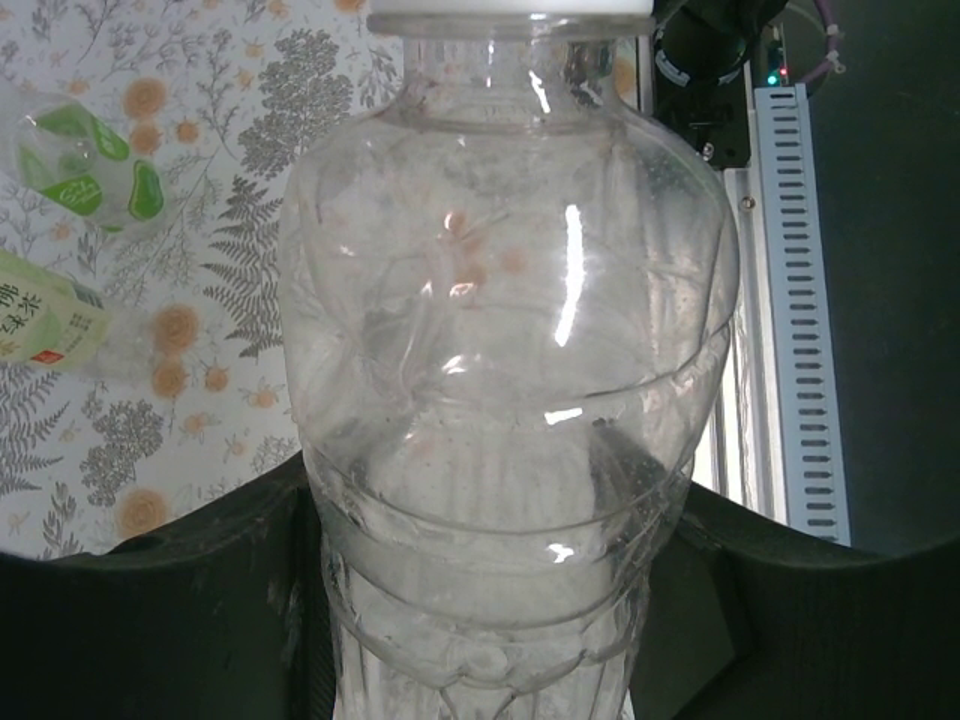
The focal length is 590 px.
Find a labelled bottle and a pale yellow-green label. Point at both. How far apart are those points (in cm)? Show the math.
Labelled bottle: at (62, 150), depth: about 37.8 cm
Pale yellow-green label: at (54, 321), depth: about 35.4 cm
Difference in the image plane: about 11.4 cm
Depth difference = 37.8 - 35.4 = 2.4 cm
Straight-line distance = sqrt(difference in the image plane^2 + depth difference^2) = sqrt(11.4^2 + 2.4^2) = 11.6 cm
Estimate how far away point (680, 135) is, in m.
0.46
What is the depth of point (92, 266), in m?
0.49
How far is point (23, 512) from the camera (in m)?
0.45
